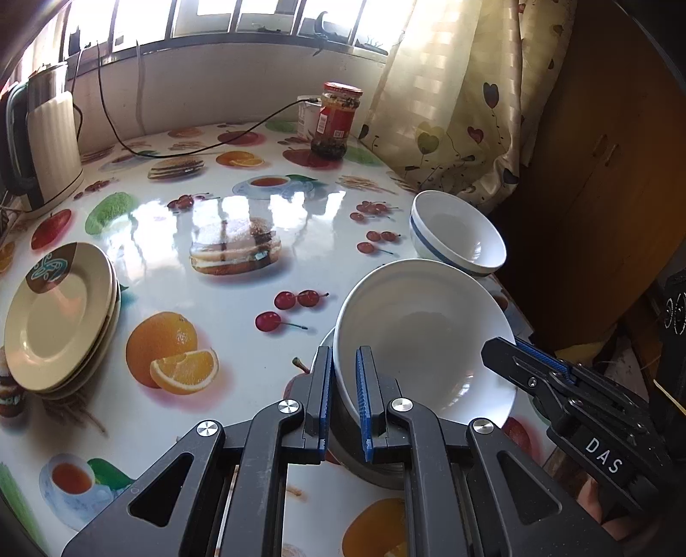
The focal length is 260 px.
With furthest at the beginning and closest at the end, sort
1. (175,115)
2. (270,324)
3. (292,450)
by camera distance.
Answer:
(175,115), (270,324), (292,450)

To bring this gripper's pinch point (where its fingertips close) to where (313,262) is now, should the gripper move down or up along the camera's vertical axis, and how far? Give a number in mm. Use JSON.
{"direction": "up", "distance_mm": 60}

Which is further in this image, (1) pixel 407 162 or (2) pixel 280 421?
(1) pixel 407 162

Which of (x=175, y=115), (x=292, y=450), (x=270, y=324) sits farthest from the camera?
(x=175, y=115)

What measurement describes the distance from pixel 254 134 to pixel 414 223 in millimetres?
417

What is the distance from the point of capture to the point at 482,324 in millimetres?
150

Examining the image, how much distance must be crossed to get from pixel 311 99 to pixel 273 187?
23.8cm

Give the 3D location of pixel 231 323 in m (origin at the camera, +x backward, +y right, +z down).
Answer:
(-0.197, -0.088, 0.028)

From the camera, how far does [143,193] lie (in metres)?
0.267

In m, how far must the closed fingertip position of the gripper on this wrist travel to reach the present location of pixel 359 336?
0.017

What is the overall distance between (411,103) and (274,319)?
53.9 centimetres

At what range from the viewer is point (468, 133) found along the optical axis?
1.754ft

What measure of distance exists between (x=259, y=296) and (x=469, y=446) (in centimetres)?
19.6

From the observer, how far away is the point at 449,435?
0.221 feet

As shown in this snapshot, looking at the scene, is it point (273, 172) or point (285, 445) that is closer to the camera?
point (285, 445)

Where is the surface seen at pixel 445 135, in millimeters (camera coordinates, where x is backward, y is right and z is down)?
(-474, 228, -333)

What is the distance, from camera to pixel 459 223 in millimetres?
275

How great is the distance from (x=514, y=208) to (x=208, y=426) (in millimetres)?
1091

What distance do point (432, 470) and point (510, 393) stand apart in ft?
0.343

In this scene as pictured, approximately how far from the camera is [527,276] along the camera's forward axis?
2.754 ft

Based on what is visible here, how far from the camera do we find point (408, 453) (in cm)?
6.5

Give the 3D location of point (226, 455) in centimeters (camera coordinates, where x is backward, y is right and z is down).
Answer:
(-6.2, -3.4, 5.0)

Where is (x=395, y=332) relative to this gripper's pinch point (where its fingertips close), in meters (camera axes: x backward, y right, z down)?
(-0.025, 0.033, -0.008)

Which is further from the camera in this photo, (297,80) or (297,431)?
(297,80)

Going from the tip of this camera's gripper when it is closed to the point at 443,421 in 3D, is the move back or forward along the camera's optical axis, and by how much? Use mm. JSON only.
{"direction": "back", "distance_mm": 57}

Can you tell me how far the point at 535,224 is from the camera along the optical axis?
0.762 metres

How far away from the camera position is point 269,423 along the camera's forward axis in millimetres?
70
